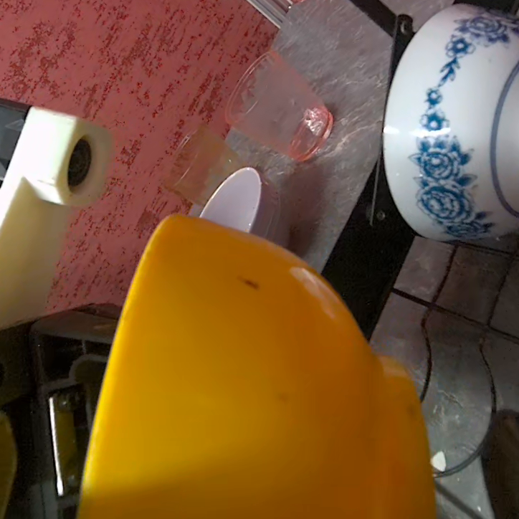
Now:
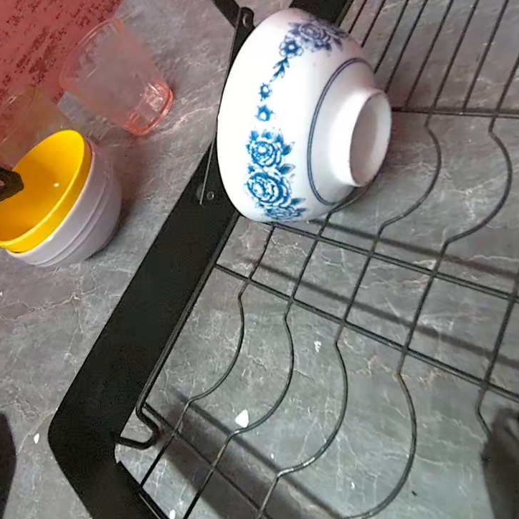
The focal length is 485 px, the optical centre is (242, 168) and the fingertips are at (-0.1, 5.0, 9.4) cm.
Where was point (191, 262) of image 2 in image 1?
[366, 287]
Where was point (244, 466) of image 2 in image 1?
[446, 516]
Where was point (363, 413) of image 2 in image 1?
out of view
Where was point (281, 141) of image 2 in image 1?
[457, 149]
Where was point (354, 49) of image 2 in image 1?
out of view
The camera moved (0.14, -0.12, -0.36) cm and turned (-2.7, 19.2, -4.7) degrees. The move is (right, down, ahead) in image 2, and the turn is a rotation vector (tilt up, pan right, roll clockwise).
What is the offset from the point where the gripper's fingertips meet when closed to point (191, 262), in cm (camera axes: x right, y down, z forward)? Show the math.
Match in image 1: (366, 287)
Lens distortion: small
With the camera's turn undone = (366, 287) rotated by (2.7, -19.2, 4.7) degrees = (192, 263)
Disparity in x = 192 - 191 = 1 px, too small to triangulate
Depth by eye ~ 30.8 cm
Right of the camera ~ -3.2 cm
Down from the camera ~ 5.6 cm
From the fingertips = (right, down, depth) - fingertips = (-3.2, 5.6, 30.8) - (-0.1, 5.0, 9.4) = (-3.1, 0.6, 21.4) cm
If I closed now, would that point be between the fingertips? no
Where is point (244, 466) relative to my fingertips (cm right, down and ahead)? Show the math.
Match in image 1: (446, 516)
Lens distortion: small
With the camera's turn undone = (446, 516) rotated by (2.7, -19.2, 4.7) degrees = (245, 469)
Disparity in y = 469 - 466 = 3 px, too small to triangulate
Depth by eye ~ 26.4 cm
Right of the camera ~ 0.1 cm
Down from the camera ~ 15.2 cm
From the fingertips = (right, down, depth) - fingertips = (0.1, 15.2, 26.4) - (-0.1, 5.0, 9.4) = (0.2, 10.2, 17.0) cm
If I closed now, would that point be between the fingertips? no
